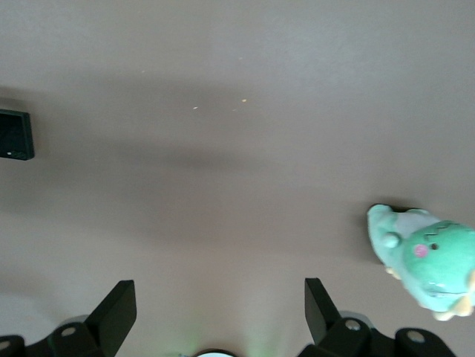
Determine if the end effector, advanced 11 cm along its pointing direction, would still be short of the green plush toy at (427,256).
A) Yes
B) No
A
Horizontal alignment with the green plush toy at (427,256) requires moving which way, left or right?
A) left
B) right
B
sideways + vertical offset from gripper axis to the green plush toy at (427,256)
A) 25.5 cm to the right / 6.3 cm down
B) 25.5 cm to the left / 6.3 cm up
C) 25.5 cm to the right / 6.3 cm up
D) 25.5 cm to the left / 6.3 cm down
A
